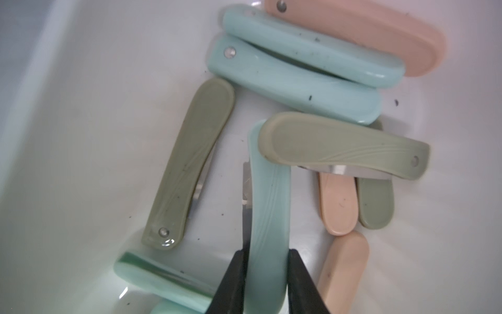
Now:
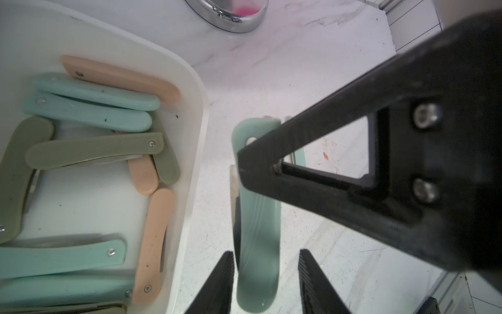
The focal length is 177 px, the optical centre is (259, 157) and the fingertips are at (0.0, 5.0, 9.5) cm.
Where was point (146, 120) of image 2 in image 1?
[375, 107]
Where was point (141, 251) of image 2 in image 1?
out of view
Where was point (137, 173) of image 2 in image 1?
[331, 198]
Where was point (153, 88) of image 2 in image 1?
[402, 41]
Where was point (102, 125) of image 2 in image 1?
[302, 106]
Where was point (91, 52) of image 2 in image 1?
out of view
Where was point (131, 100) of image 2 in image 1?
[364, 62]
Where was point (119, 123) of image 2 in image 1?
[331, 106]
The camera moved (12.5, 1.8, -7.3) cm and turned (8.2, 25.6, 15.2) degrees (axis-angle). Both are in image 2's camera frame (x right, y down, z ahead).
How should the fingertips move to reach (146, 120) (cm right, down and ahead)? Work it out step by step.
Match in image 1: (375, 107)
Lens distortion: small
With the camera's turn undone = (375, 107) rotated by (-8.2, -25.6, -15.2) degrees = (271, 125)
Parallax in x = 271 - 146 = 125 px
Pixels from centre = 271 - 259 = 12 px
Depth = (focal length * move right - pixels from centre * move ahead) / parallax = (177 * 12.5 - 12 * (-7.3)) / 125 = (2212.5 - (-87.6)) / 125 = 2300.1 / 125 = 18.4 cm
Right of the camera ≈ -11.9 cm
Down from the camera ≈ -3.6 cm
From the fingertips = (right, down, depth) - fingertips = (-11.9, -3.6, 18.4) - (0.0, 5.0, 9.5) = (-11.9, -8.6, 8.9) cm
Between the fingers? no
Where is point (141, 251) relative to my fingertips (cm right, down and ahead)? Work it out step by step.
Match in image 1: out of view, so can't triangulate
Depth ≈ 16.7 cm
Right of the camera ≈ -11.2 cm
Down from the camera ≈ 8.3 cm
From the fingertips = (right, down, depth) - fingertips = (-11.2, 8.3, 16.7) - (0.0, 5.0, 9.5) = (-11.2, 3.3, 7.2) cm
Between the fingers? no
